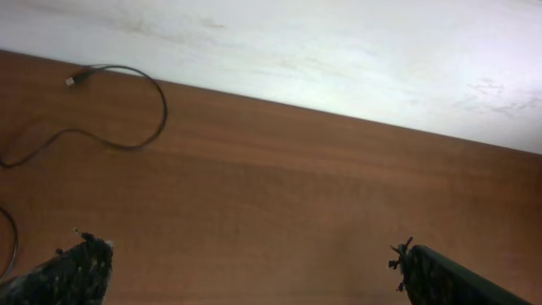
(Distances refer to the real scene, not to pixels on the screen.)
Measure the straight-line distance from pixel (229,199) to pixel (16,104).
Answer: I get 398 mm.
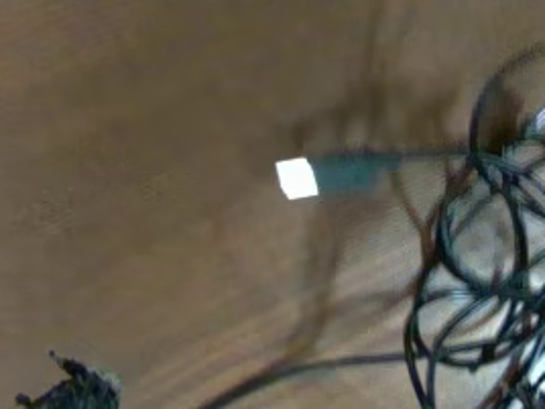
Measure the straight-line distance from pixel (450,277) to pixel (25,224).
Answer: I get 197 mm.
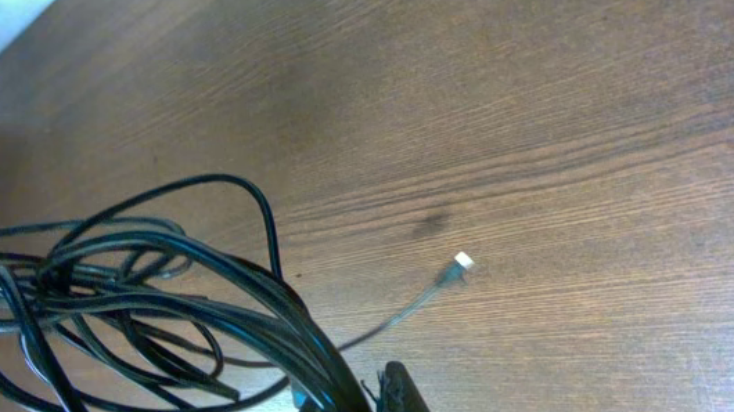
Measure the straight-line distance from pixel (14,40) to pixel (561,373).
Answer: I get 867 mm.
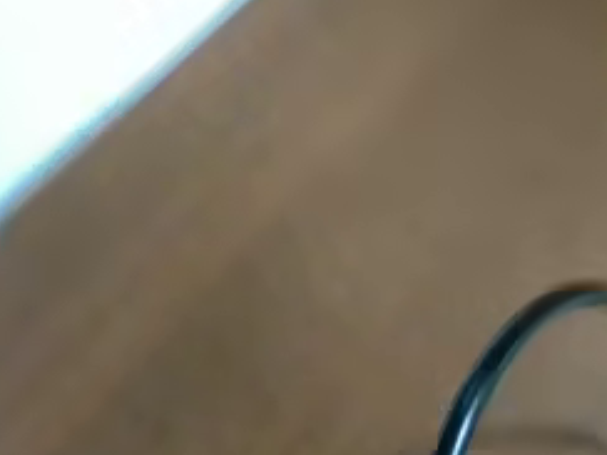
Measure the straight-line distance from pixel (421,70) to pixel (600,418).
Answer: I get 249 mm.
